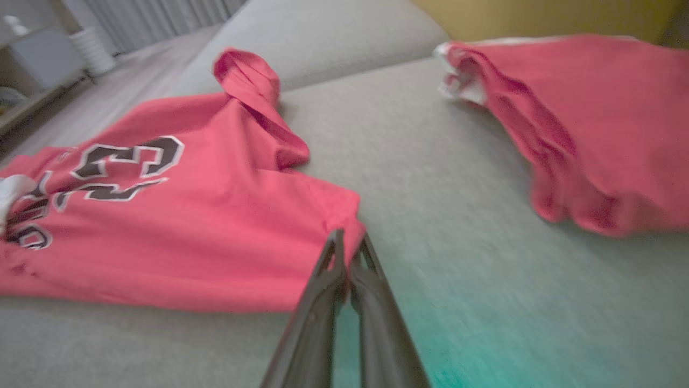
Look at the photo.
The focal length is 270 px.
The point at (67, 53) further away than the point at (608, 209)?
Yes
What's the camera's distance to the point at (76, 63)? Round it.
80 in
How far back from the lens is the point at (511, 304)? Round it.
4 in
